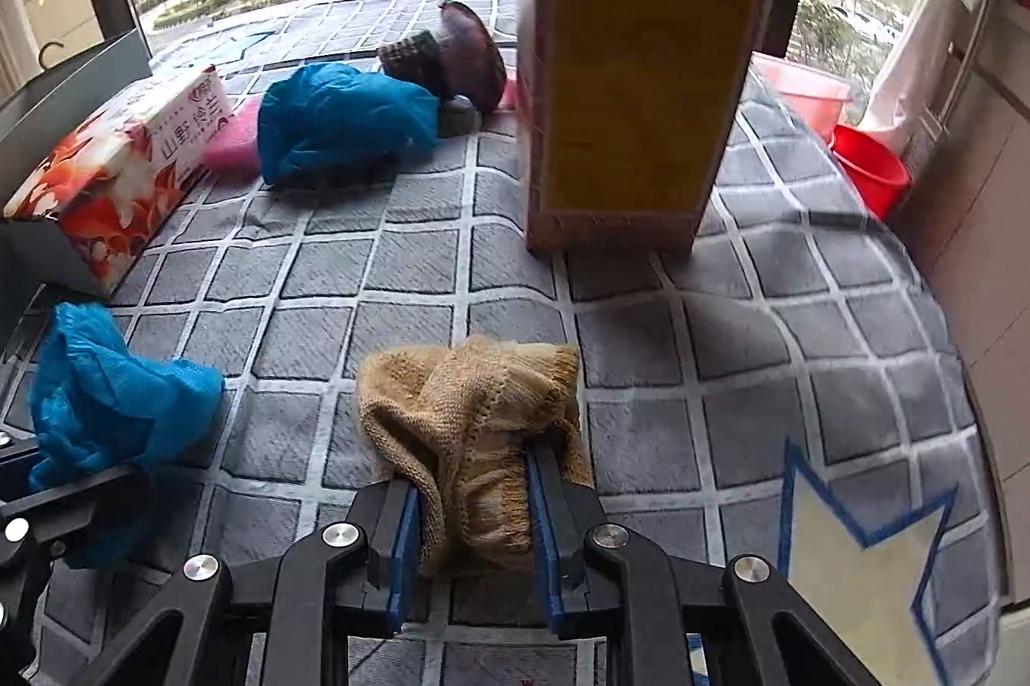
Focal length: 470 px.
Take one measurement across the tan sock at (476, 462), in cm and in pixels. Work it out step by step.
Actual size: about 5.3 cm
Endpoints: (463, 342), (487, 560)
Size in pixels = sqrt((487 - 463)^2 + (560 - 342)^2) = 219 px
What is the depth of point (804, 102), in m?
0.58
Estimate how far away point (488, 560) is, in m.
0.11
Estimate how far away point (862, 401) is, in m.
0.13
